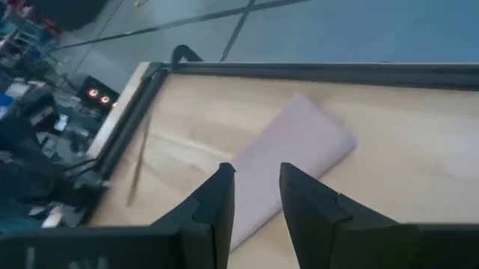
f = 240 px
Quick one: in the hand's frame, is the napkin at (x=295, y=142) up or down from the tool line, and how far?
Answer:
Down: 7.4 cm
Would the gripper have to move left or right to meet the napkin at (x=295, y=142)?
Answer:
right
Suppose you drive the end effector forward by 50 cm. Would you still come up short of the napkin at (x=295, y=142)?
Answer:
No
